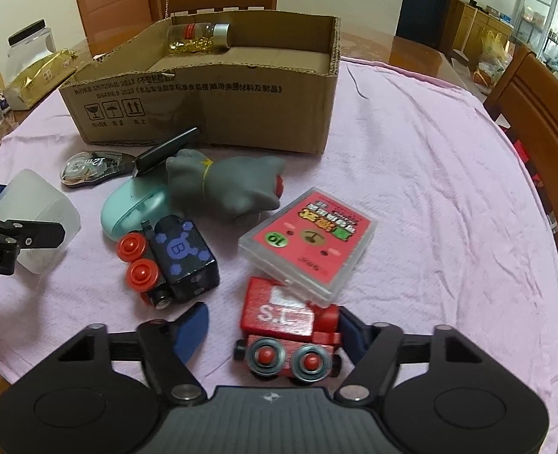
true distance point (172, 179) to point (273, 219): 6.6 cm
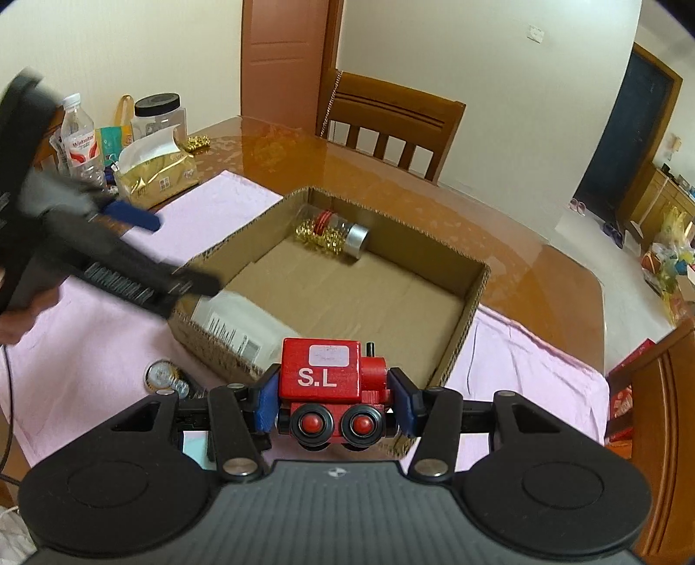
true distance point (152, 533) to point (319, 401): 9.6 cm
